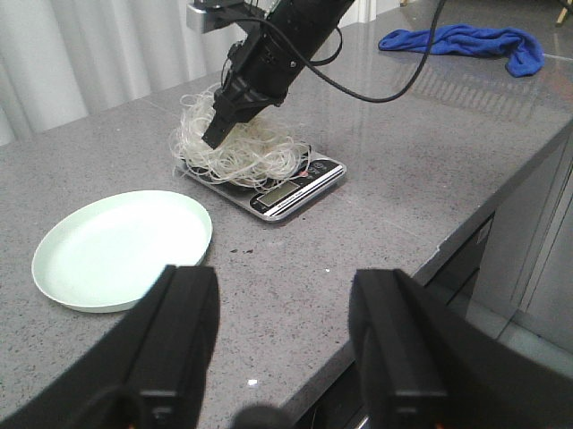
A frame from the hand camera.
Prompt: What's the depth of the blue cloth seen at (466,40) in this frame? Give it in meters.
Response: 0.946 meters

Prompt: What's the depth of the pale green plate seen at (117,246) in this frame? Give it in meters.
Response: 0.490 meters

Prompt: What's the depth of the vermicelli seen at (243,152) in this frame? Give it in meters.
Response: 0.516 meters

Prompt: What's the depth of point (230,15) in this frame? Give it in meters.
Response: 0.429 meters

Prompt: What's the depth of the scale seen at (295,189) in this frame? Give it in meters.
Response: 0.530 meters

Prompt: What's the depth of point (544,259) in this frame? Give it in meters.
Response: 1.214 meters

Prompt: Estimate how far from the lens point (287,279) is. Give it in meters.
Response: 0.441 meters

Prompt: how much behind point (79,336) is point (546,212)
Give it in meters.
Response: 0.749 meters

